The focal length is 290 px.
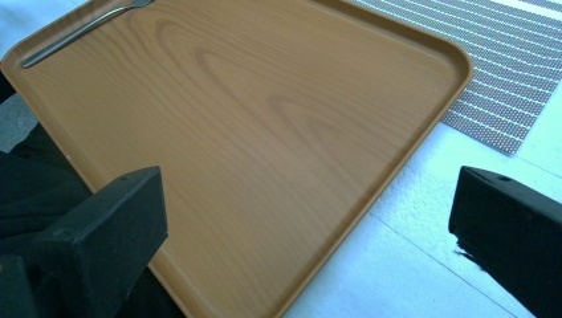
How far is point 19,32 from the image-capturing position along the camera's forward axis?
33.6 centimetres

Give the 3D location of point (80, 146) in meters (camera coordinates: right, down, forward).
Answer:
(-0.164, -0.010, 0.234)

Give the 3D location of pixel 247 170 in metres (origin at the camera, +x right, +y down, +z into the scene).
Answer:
(-0.023, 0.008, 0.202)

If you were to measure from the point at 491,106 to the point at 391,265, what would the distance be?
13.9 cm

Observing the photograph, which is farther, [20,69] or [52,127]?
[20,69]

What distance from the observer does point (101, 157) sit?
225 millimetres

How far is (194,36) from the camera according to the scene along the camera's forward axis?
0.939 ft

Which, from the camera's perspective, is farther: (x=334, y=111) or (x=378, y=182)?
(x=334, y=111)

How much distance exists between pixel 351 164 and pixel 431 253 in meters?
0.070

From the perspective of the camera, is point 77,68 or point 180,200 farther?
point 77,68

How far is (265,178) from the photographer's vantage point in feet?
0.647

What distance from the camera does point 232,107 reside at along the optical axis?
9.17 inches

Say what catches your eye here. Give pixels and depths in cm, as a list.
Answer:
- fork (80, 31): 31.6 cm
- bare tray (265, 119): 22.3 cm

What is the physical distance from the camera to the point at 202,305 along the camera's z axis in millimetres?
161

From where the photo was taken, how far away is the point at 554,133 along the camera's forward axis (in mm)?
190

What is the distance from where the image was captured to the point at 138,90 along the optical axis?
257 mm

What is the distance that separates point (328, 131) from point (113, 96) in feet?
0.640

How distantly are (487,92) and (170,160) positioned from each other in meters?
0.241
